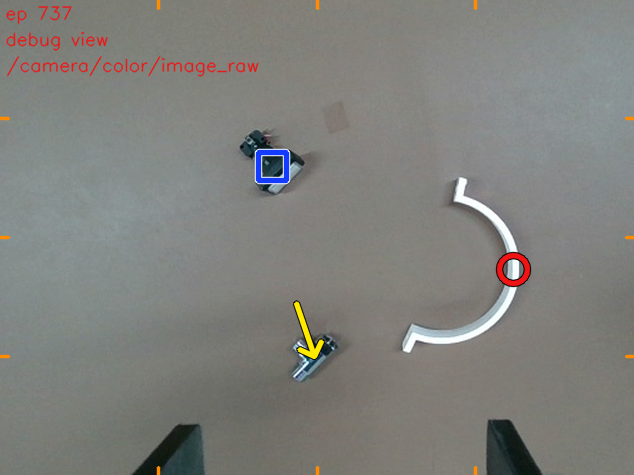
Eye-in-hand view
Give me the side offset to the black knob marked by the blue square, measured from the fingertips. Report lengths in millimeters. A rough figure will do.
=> 100 mm to the left
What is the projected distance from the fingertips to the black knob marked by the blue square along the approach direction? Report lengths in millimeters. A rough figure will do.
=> ~349 mm
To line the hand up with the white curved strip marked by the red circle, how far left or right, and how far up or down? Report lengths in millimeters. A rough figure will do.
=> 152 mm to the right, then 12 mm up
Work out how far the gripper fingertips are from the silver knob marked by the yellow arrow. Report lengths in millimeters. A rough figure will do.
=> ~371 mm
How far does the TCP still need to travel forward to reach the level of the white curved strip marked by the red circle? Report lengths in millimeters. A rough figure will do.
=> ~348 mm
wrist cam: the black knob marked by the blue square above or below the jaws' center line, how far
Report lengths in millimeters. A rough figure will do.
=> 120 mm up
